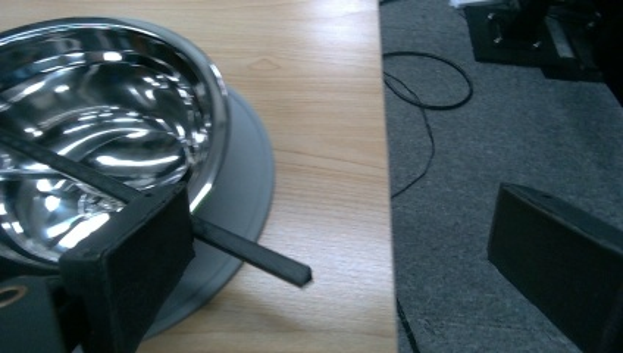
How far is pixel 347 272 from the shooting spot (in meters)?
0.149

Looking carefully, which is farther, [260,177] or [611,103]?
[611,103]

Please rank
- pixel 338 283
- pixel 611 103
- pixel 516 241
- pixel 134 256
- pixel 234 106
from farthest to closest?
pixel 611 103
pixel 234 106
pixel 338 283
pixel 516 241
pixel 134 256

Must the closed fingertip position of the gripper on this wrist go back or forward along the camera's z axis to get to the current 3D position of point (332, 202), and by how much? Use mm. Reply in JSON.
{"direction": "forward", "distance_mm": 53}

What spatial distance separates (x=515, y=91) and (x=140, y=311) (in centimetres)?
130.6

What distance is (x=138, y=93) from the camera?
166 mm

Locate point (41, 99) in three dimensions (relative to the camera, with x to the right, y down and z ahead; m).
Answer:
(-0.134, -0.038, 0.157)

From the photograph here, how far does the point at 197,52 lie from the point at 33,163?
0.095m

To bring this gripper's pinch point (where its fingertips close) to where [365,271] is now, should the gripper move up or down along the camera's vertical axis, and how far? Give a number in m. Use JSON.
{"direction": "down", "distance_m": 0.038}

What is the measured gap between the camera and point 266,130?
0.611ft

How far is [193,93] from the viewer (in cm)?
14.8

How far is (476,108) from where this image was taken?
1.057m

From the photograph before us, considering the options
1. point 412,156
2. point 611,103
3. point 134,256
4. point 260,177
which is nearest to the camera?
point 134,256

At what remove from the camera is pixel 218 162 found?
11.7 centimetres

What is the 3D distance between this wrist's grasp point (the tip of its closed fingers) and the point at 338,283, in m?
0.054

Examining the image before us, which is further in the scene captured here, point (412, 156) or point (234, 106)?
point (412, 156)

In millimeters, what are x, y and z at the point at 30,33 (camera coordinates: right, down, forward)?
(-129, -66, 146)

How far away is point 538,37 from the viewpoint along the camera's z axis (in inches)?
47.70

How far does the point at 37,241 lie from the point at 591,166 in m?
1.265

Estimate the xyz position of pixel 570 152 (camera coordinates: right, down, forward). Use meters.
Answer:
(0.803, -0.074, 0.979)

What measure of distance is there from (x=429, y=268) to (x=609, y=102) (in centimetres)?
91.2

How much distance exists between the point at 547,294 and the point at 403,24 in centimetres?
137.5

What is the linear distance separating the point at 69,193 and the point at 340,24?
201 mm

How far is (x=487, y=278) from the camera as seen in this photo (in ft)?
2.585

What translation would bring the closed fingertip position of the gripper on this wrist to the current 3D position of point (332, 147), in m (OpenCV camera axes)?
(0.004, -0.023, 0.070)

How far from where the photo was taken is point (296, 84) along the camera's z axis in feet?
0.671
